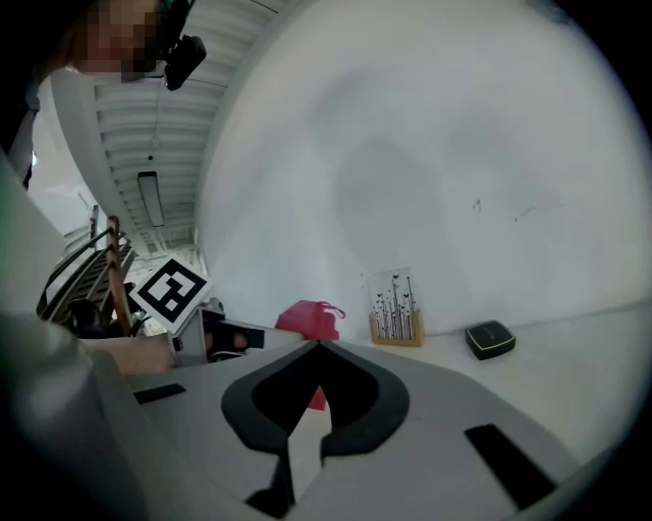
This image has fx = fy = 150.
1. How far from the camera would you say the cloth at (309, 320) is? Answer in centimetres. Number only.
20.1
2. How far from the camera would you say pixel (321, 331) is? Answer in centimetres. Number only.
20.2
3. How far from the camera would you say pixel (408, 132) is? Answer in centimetres. Number only.
20.2
4. How far from the camera would you say pixel (266, 225) is? Answer in centimetres. Number only.
53.4
5. How far from the camera would you say pixel (351, 150) is? Answer in centimetres. Number only.
27.7
6. How far from the camera would you say pixel (285, 181) is? Answer in centimetres. Number only.
42.3
7. Check: pixel (201, 358) nearer than 20 cm to camera?
Yes
8. what is distance of pixel (412, 268) to the camera
Answer in centimetres. Number only.
25.5
